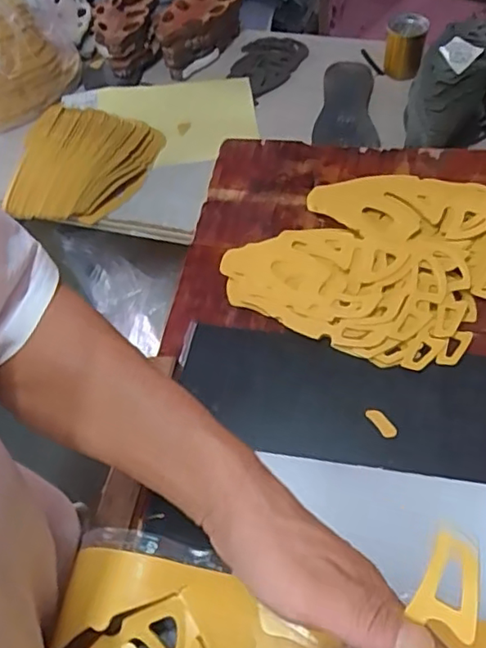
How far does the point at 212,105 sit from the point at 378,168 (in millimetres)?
456

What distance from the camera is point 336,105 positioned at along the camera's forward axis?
98.6 cm

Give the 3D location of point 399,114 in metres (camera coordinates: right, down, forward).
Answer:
(0.281, -0.376, 1.016)

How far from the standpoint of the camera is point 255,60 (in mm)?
1147

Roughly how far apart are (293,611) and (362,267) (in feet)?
1.372

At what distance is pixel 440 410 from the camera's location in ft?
1.822

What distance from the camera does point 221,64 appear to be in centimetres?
117.6

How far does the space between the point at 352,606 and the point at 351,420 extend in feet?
0.993

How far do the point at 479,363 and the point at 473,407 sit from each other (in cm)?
5.3

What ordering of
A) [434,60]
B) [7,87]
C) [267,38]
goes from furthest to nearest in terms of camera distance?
[267,38], [7,87], [434,60]

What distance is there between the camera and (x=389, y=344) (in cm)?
59.0

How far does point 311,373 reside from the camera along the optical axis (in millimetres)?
602

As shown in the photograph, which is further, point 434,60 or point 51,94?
point 51,94

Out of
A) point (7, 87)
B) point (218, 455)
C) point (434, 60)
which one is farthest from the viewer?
point (7, 87)

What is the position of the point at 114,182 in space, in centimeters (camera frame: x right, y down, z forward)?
(-20.9, -23.1, 93.6)

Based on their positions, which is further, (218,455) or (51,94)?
(51,94)

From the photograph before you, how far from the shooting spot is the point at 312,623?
27.7cm

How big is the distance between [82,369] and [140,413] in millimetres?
48

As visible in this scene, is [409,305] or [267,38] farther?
[267,38]

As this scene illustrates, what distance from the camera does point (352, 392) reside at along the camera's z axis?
22.91 inches

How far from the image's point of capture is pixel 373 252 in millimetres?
635

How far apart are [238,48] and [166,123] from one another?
265 mm

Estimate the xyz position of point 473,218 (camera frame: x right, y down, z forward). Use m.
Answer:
(0.260, -0.120, 0.640)
